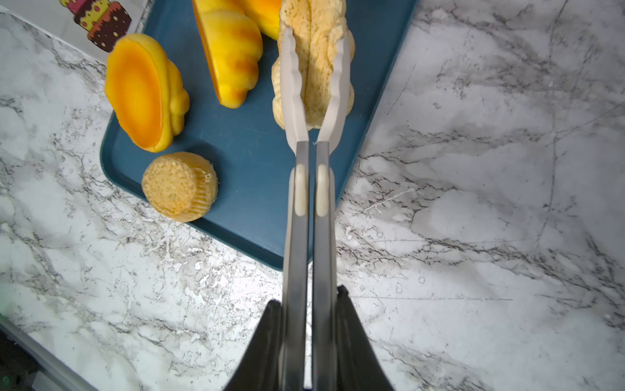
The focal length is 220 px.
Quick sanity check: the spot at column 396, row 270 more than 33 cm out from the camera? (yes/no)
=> No
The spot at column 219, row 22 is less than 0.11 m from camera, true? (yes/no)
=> No
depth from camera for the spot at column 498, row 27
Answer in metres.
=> 0.201 m
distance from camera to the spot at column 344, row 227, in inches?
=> 8.6 in
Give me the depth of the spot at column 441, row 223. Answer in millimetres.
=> 204 mm
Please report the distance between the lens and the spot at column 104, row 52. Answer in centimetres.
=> 25.0 cm
